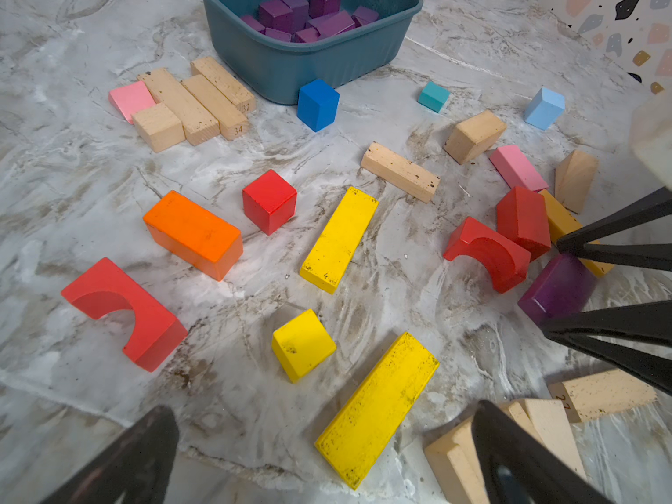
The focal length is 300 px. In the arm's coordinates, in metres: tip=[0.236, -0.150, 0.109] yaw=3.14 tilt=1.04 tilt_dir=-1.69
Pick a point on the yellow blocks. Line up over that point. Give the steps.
Yellow blocks: at (377, 406)
Where the gripper would land: (295, 431)
Gap right in the image ≈ 0.046 m
Gap up in the image ≈ 0.011 m
Image right, in the arm's axes = (cos(yaw), sin(yaw)) = (cos(3.14), sin(3.14)) = (-1.000, 0.002)
Image up, in the arm's axes = (-sin(yaw), cos(yaw)) = (-0.002, -1.000)
Move = gap right × image right + gap up × image up = 0.046 × (-1.000, 0.002) + 0.011 × (-0.002, -1.000) = (-0.046, -0.011) m
Target = tip + move = (0.236, -0.150) + (-0.046, -0.011) = (0.190, -0.161) m
Length of the move = √((-0.046)² + (-0.011)²) = 0.047 m
Lined up to begin with (within 0.02 m)? 0.047 ≥ 0.02, so no
